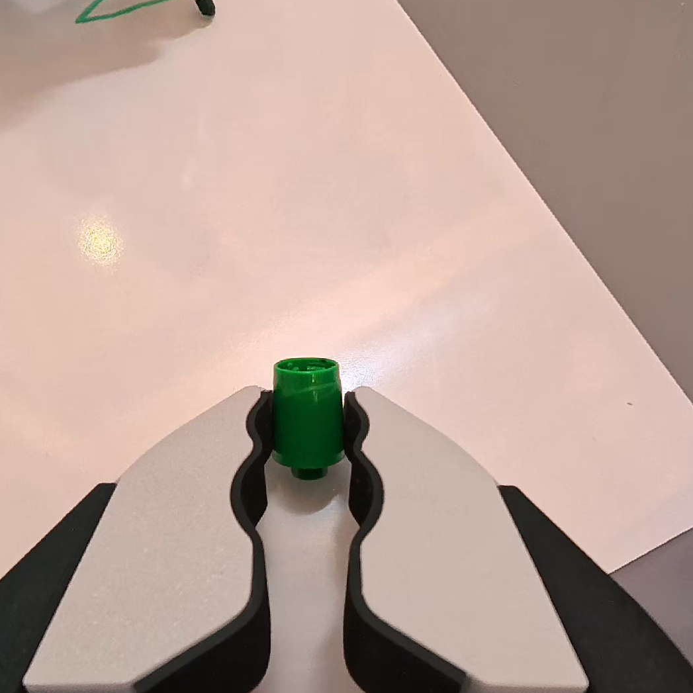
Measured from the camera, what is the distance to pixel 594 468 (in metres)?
0.15

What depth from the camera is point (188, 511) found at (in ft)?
0.27

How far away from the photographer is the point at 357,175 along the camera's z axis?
0.19 m

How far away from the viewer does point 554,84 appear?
20.9 centimetres

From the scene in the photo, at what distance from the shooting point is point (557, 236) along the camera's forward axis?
7.15 inches

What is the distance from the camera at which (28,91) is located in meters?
0.19

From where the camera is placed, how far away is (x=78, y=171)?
178 mm

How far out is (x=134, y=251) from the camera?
168mm

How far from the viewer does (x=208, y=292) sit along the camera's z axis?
16.4 centimetres
